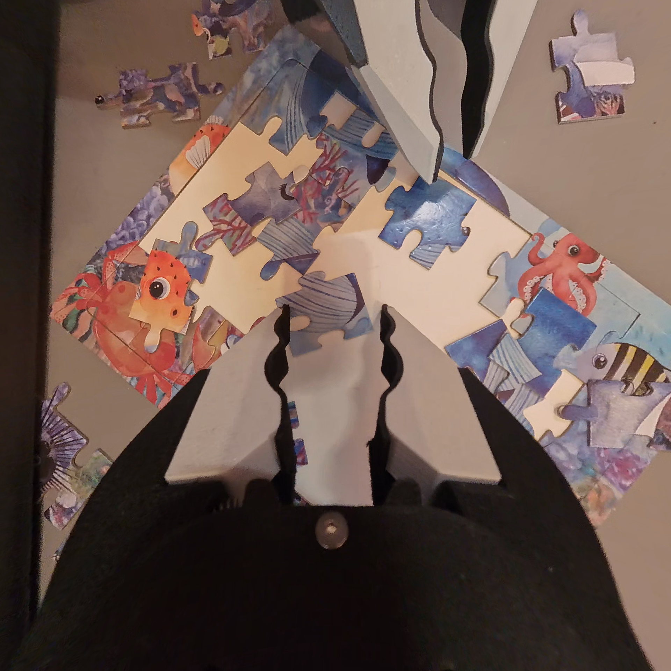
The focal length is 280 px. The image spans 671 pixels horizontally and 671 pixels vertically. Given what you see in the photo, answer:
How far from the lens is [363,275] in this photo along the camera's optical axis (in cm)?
15.6

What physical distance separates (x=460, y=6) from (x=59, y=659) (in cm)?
20.5

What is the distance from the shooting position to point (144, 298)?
0.16 m

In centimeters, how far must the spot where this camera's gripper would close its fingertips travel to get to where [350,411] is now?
5.7

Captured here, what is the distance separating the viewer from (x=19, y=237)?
0.505ft

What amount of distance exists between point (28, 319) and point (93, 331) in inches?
1.29

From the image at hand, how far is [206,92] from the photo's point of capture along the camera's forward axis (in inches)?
6.46

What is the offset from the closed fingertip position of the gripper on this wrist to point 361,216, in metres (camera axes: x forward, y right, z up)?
(0.005, 0.014, 0.052)

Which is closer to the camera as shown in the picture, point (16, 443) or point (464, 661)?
point (464, 661)

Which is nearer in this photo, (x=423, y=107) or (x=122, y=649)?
(x=122, y=649)

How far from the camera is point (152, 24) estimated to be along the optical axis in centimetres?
16.7

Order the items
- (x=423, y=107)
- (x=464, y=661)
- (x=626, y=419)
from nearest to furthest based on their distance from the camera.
(x=464, y=661), (x=423, y=107), (x=626, y=419)

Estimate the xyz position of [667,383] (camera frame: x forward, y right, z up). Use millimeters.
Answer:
(145, 171, -25)

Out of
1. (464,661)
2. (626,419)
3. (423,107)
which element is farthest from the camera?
(626,419)

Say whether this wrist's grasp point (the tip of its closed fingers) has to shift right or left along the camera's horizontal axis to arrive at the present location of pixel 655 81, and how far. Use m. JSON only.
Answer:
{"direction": "right", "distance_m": 0.173}

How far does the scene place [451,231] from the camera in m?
0.15

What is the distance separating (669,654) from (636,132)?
270 millimetres

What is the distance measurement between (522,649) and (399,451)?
0.04m

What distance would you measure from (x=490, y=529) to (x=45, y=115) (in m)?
0.28

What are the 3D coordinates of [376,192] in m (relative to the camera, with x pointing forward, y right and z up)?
(0.158, 0.023, 0.080)

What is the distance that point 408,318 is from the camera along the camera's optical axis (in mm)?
154

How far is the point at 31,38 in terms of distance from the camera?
16.0 cm

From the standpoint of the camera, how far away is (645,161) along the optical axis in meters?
0.15

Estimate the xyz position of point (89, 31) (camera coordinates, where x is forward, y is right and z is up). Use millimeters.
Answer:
(169, -147, 182)

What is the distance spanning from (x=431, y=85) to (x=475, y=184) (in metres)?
0.07

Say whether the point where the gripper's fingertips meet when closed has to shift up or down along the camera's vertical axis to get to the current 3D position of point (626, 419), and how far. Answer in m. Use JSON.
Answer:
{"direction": "down", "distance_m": 0.058}
